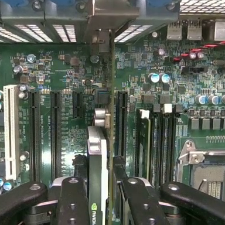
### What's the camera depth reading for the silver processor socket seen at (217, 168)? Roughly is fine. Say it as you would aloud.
nine inches

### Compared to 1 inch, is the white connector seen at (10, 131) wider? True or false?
false

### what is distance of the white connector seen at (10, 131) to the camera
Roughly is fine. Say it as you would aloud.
eight inches

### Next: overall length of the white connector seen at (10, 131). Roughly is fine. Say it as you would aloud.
three inches

